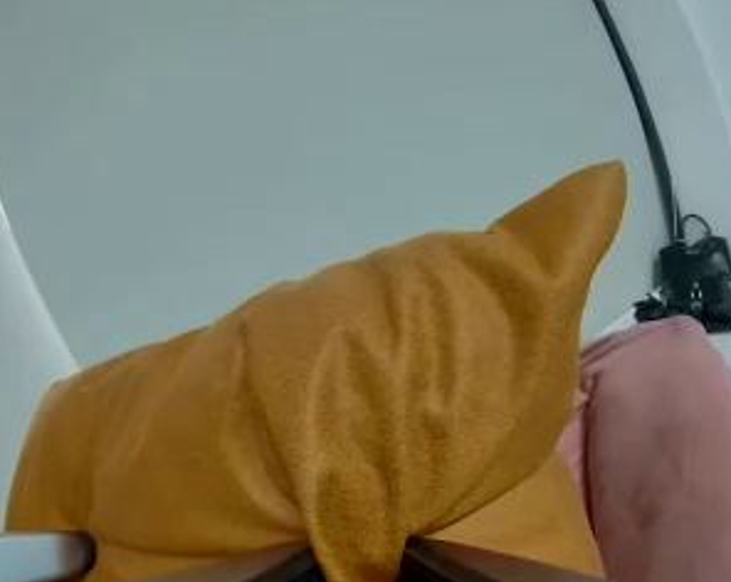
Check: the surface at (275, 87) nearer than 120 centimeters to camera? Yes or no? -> Yes.
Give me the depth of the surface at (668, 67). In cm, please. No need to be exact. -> Approximately 90 centimeters.
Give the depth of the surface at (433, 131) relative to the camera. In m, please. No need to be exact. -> Somewhere near 0.86 meters.
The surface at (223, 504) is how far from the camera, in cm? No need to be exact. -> Roughly 10 centimeters.
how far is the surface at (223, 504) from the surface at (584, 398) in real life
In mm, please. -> Roughly 327 millimeters.
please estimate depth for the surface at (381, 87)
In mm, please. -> The camera is 823 millimeters from the surface at (381, 87).
